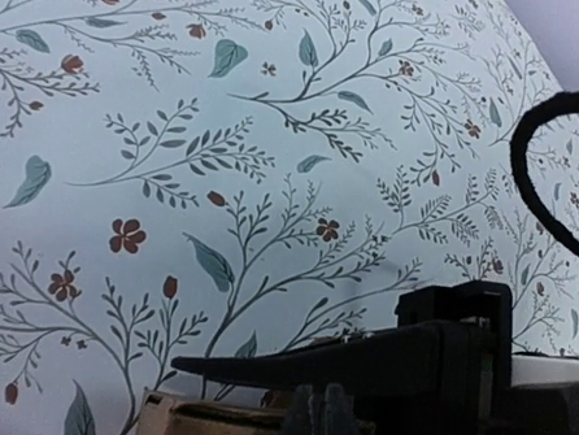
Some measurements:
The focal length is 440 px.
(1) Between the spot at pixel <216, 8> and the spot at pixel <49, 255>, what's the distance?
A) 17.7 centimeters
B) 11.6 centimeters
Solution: A
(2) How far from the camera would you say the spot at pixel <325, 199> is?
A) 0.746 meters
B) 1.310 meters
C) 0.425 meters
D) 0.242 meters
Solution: D
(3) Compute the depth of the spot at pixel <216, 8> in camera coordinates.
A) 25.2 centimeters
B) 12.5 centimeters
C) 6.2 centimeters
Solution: A
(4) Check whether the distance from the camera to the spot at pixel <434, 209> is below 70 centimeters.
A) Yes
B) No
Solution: A
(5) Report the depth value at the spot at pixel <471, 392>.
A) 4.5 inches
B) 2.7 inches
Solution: A
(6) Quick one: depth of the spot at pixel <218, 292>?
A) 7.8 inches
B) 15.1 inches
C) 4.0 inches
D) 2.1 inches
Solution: A
